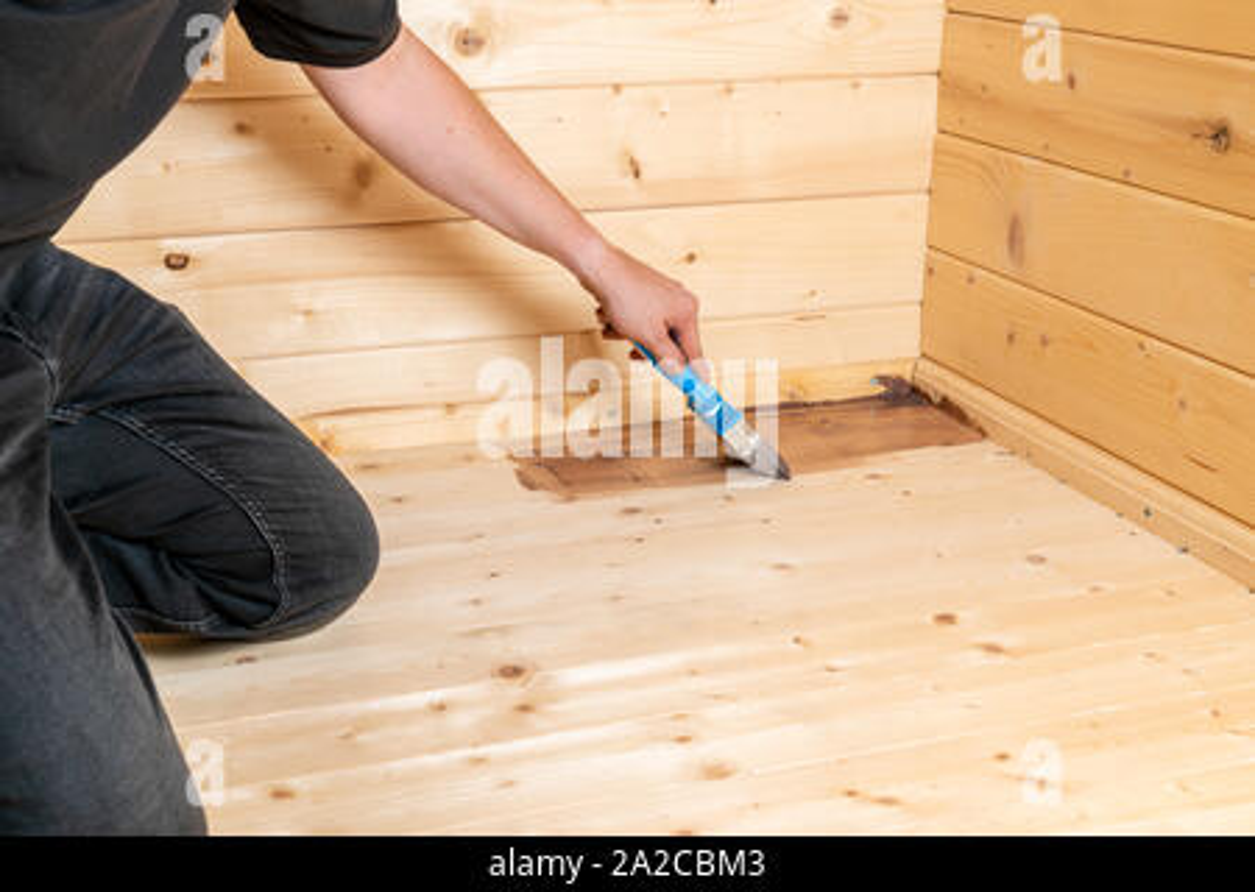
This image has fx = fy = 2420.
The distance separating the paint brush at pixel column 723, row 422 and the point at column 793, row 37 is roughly 0.33 m.
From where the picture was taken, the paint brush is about 1.87 m away.
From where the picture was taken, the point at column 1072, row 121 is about 1.85 m away.
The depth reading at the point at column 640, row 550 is 1.78 m.
